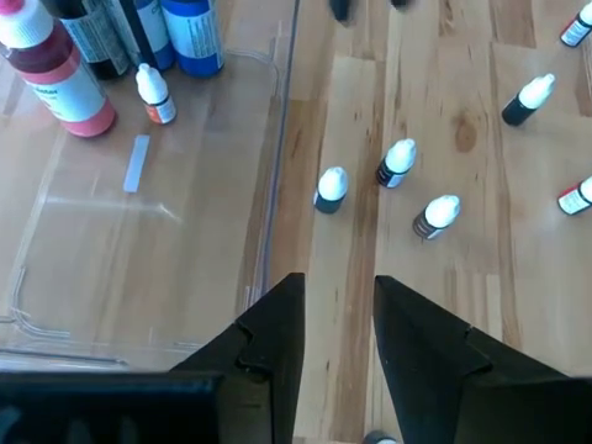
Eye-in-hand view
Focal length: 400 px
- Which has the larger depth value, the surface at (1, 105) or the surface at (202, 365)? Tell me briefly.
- I think the surface at (1, 105).
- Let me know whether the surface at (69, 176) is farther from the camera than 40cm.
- No.
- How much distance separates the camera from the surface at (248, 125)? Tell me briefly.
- The surface at (248, 125) sits about 29.9cm away.
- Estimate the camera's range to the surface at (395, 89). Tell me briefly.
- Approximately 31.9cm.
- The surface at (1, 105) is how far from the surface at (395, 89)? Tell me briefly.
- Somewhere around 29.3cm.
